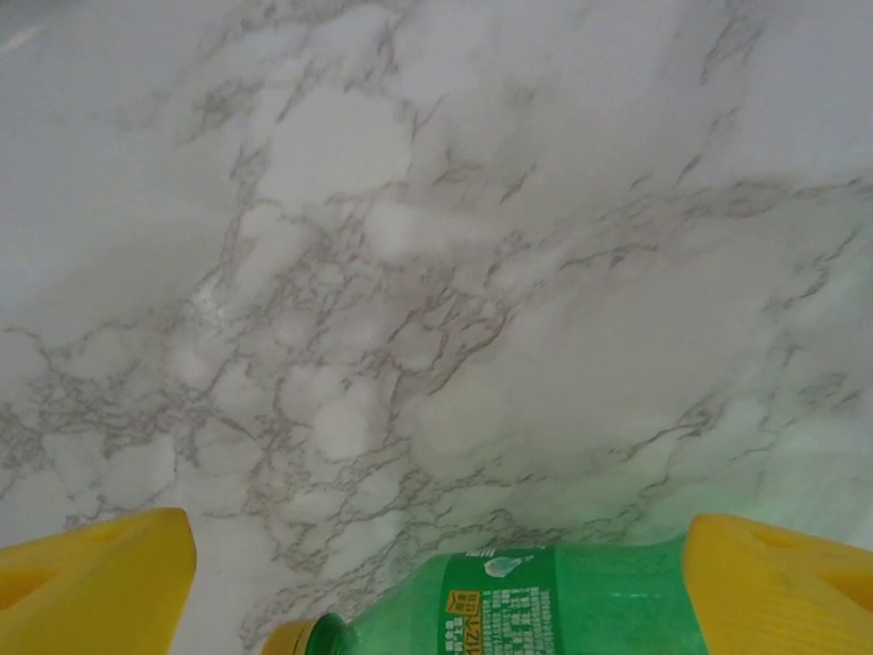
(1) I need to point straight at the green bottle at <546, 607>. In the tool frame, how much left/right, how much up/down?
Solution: 2.7 centimeters right; 4.8 centimeters down.
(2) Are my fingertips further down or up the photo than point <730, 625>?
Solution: Up.
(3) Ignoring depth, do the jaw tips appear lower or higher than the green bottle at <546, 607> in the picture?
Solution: Higher.
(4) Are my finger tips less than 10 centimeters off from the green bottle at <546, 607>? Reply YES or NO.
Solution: YES.
